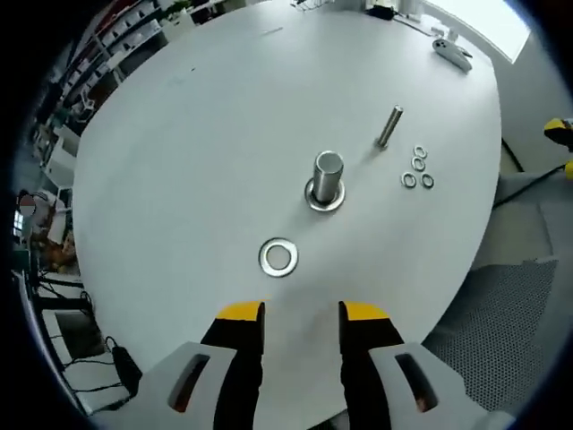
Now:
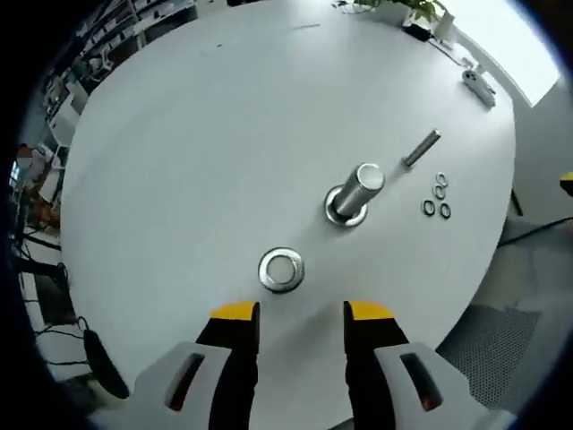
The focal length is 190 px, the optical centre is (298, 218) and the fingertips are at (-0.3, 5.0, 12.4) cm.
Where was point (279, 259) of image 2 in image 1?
[275, 248]
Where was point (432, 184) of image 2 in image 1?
[411, 158]
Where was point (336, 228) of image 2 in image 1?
[319, 214]
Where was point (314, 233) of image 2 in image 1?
[301, 220]
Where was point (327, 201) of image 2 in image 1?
[307, 189]
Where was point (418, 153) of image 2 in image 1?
[388, 131]
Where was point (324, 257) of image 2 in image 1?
[313, 240]
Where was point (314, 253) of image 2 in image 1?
[304, 239]
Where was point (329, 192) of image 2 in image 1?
[309, 180]
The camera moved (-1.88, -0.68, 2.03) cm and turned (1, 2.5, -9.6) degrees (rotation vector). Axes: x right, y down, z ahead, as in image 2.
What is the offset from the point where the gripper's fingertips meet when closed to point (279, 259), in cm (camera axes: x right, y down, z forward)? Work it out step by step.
Same point in image 1: (275, 248)
Lens distortion: small
With the camera's turn undone = (275, 248) rotated by (-1, -2.5, 9.6) degrees = (261, 247)
Parallax in x = 261 - 279 = -18 px
Pixels from centre = 261 - 298 = -37 px
Depth = (focal length * move right - pixels from centre * move ahead) / parallax = (190 * (-1.88) - (-37) * 2.03) / (-18) = (-357.2 - (-75.11)) / (-18) = -282.09 / (-18) = 15.7 cm
Right of the camera = (x - centre x) * depth / focal length = (279 - 298) * 15.7 / 190 = -1.6 cm
Down from the camera = (y - centre y) * depth / focal length = (259 - 218) * 15.7 / 190 = 3.4 cm
From the fingertips = (right, down, depth) - fingertips = (-1.6, 3.4, 15.7) - (-0.3, 5.0, 12.4) = (-1.3, -1.6, 3.3) cm
If I closed now, would that point be between the fingertips? no
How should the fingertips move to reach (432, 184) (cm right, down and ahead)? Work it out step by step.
Same point in image 1: (411, 158)
Lens distortion: too large to triangulate
Depth by eye ~ 17.4 cm
Right of the camera ~ 15.2 cm
Down from the camera ~ -3.8 cm
From the fingertips = (right, down, depth) - fingertips = (15.2, -3.8, 17.4) - (-0.3, 5.0, 12.4) = (15.5, -8.8, 5.0) cm
If I closed now, would that point be between the fingertips? no
